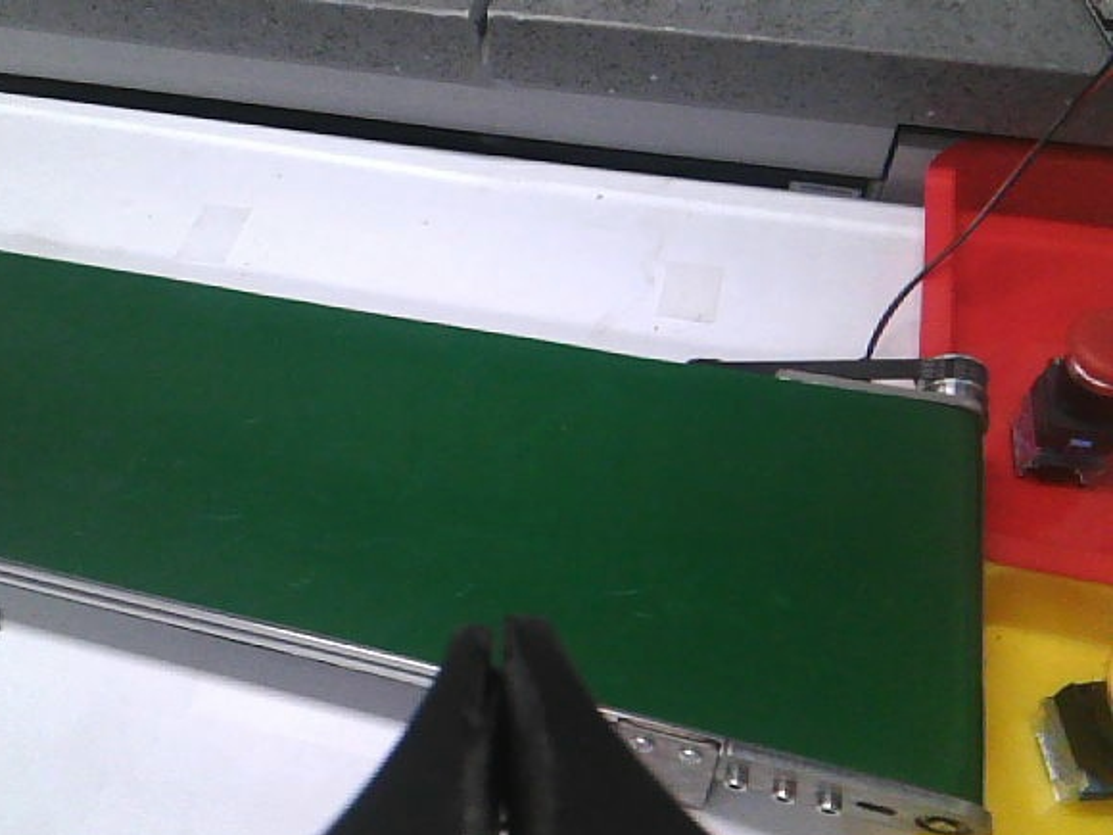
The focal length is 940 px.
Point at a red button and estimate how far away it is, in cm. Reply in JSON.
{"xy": [1089, 356], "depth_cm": 36.5}
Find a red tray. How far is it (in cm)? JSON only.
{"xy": [1004, 302], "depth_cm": 48.0}
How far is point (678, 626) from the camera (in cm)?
32.2
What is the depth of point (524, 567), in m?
0.339
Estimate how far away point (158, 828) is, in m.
0.364
